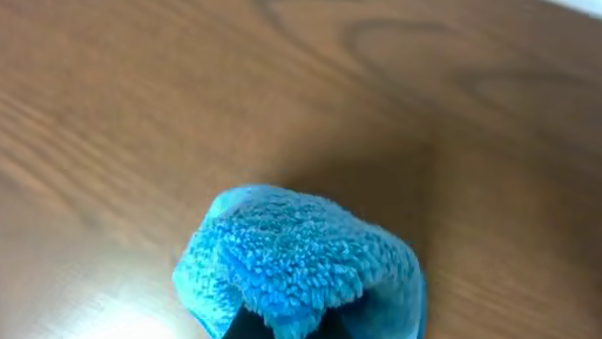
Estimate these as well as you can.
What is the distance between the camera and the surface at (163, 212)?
306 millimetres
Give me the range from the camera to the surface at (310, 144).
317 millimetres
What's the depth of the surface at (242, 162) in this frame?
314 millimetres
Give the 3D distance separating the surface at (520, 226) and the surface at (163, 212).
283 millimetres
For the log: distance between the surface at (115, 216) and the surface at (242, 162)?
112 millimetres
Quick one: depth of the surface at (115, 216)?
306 millimetres
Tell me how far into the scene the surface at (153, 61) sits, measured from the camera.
330 millimetres
